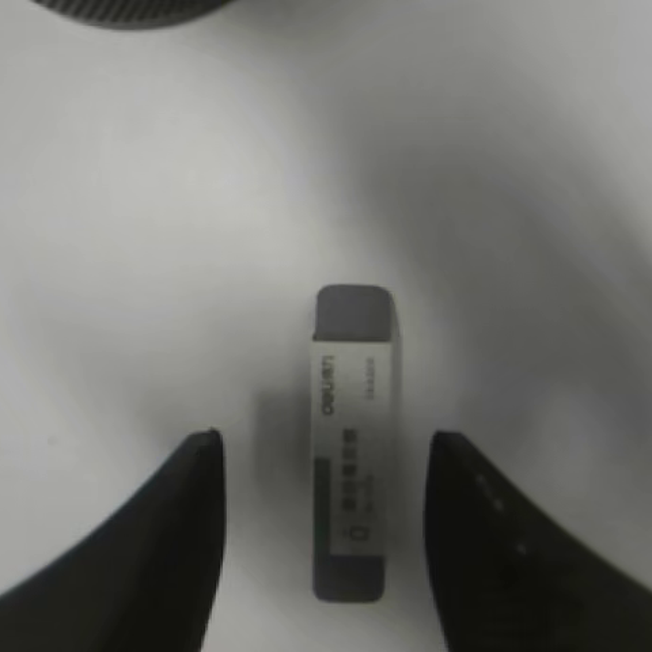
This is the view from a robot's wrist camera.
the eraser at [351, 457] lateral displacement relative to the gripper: 5 millimeters to the right.
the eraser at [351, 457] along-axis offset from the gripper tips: 14 millimeters.
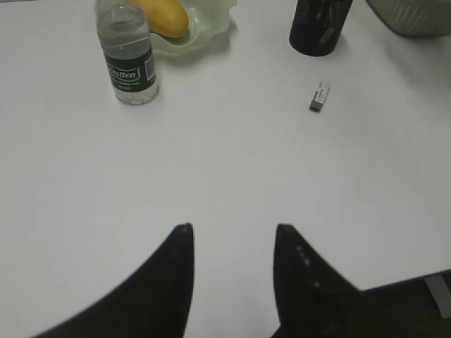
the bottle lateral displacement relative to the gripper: 126 millimeters to the left.
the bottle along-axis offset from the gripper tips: 332 millimeters.
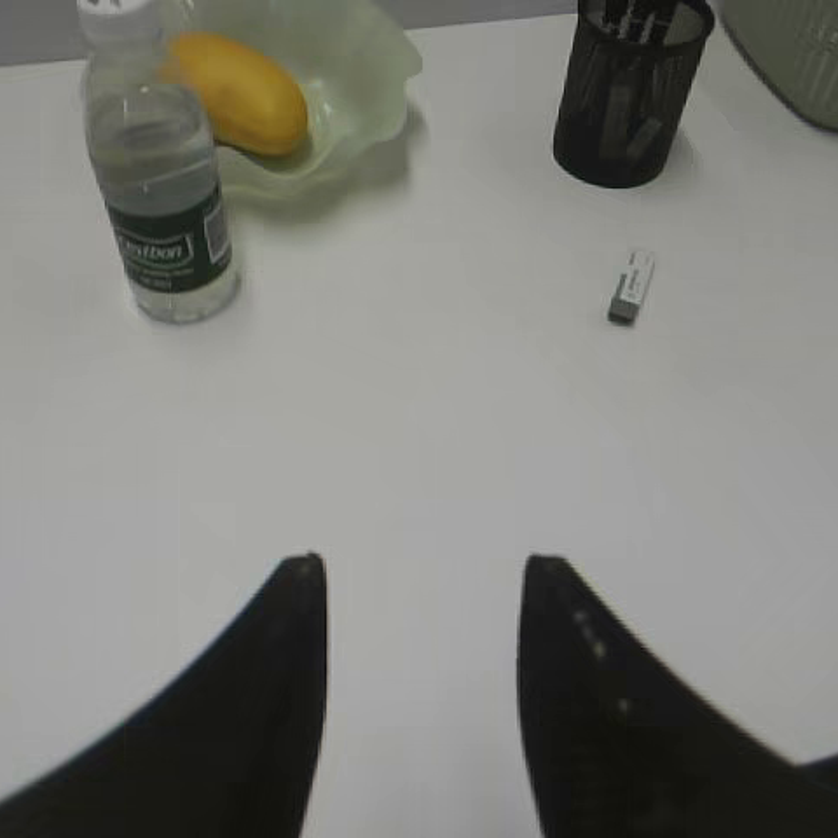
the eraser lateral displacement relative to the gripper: 127 millimeters to the right.
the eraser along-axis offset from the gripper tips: 406 millimeters.
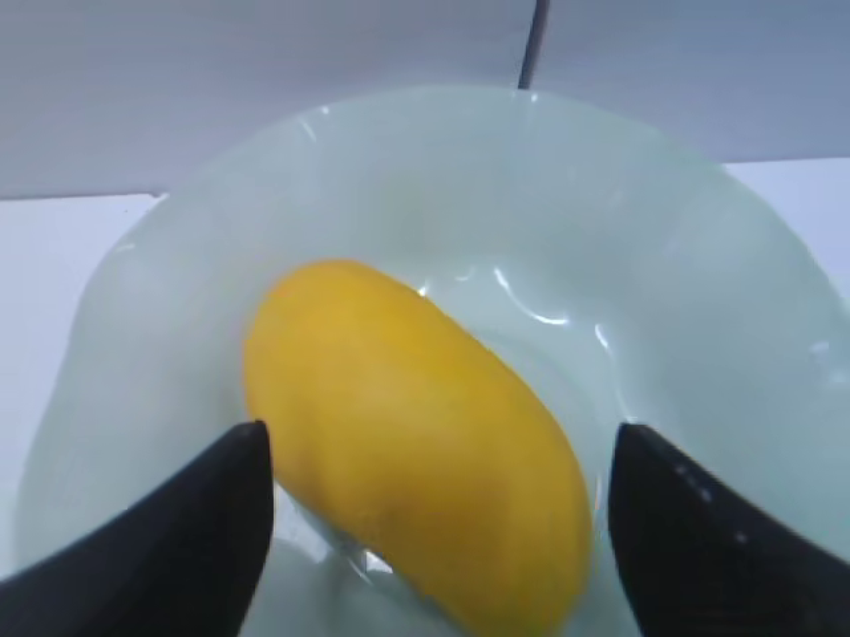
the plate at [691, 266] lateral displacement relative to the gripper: 87 millimeters to the right.
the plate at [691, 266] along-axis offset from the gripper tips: 116 millimeters.
